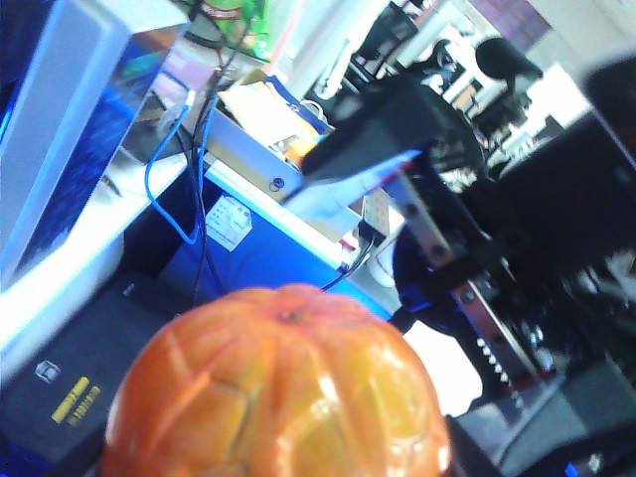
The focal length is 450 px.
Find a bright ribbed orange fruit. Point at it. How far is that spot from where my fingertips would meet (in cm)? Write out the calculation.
Where the fingertips would meet: pixel (282, 420), depth: about 9.5 cm
Bright ribbed orange fruit: pixel (277, 394), depth: about 7.5 cm
Forward = object depth - fingertip depth = 7.5 - 9.5 = -2.0 cm
Right of the fingertips: about 0.1 cm
Down from the fingertips: about -1.2 cm
Total distance = sqrt(forward^2 + right^2 + down^2) = sqrt((-2.0)^2 + 0.1^2 + (-1.2)^2) = 2.3 cm
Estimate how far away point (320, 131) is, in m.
0.891
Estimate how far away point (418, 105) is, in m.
0.166
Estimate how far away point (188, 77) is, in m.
0.761
